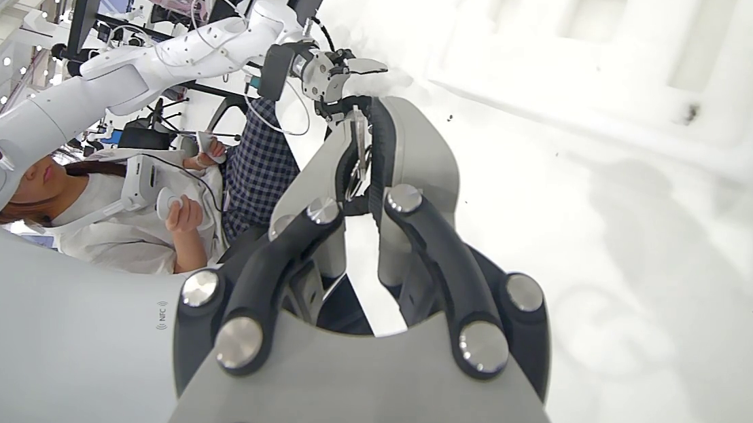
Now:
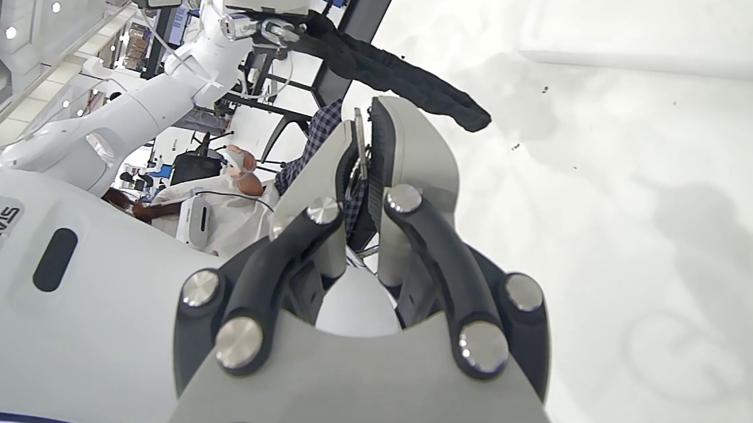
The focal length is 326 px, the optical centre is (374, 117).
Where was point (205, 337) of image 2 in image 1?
on the gripper
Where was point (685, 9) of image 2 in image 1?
[576, 65]
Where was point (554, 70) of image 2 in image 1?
[460, 99]
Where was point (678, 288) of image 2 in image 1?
hidden
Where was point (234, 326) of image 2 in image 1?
on the gripper
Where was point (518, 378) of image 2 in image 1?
on the gripper
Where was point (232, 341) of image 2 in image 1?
on the gripper
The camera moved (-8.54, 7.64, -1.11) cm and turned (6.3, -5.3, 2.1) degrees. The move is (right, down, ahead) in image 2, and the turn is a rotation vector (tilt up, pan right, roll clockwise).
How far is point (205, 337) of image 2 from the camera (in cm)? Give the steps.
Same point in image 1: it moves with the camera, so can't triangulate
Depth ≈ 5.9 cm
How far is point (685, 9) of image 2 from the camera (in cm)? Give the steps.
Same point in image 1: (576, 65)
Lens distortion: too large to triangulate
Depth ≈ 27.8 cm
